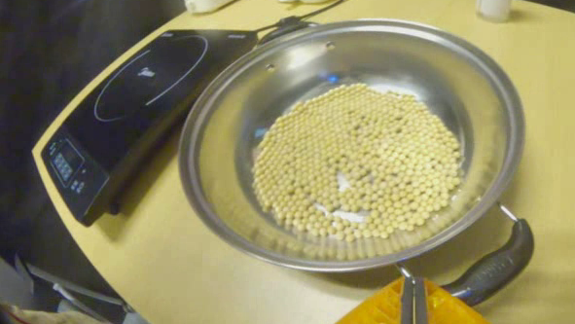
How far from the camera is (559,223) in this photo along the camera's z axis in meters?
0.181

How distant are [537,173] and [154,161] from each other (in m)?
0.421

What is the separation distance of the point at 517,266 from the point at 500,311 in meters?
0.069

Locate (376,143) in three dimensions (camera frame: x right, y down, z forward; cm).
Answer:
(8.1, -1.9, 27.6)

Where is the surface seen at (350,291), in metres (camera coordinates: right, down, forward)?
(0.039, 0.108, 0.210)

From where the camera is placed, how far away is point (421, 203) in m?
0.225

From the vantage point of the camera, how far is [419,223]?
0.214m

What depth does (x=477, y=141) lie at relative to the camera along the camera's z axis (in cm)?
22.6

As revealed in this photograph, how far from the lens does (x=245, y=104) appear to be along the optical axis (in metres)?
0.313

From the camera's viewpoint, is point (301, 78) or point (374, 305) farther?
point (301, 78)

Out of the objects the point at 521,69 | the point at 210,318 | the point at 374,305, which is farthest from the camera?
the point at 521,69

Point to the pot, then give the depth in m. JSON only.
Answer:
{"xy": [352, 139], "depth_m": 0.287}

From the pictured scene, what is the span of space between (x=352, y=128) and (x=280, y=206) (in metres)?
0.109

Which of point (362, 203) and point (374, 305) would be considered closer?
point (374, 305)

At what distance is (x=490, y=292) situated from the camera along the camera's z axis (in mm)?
125

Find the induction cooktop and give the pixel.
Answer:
[138,100]

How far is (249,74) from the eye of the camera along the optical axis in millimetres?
309

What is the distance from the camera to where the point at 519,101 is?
18.5 centimetres

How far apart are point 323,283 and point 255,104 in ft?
0.664
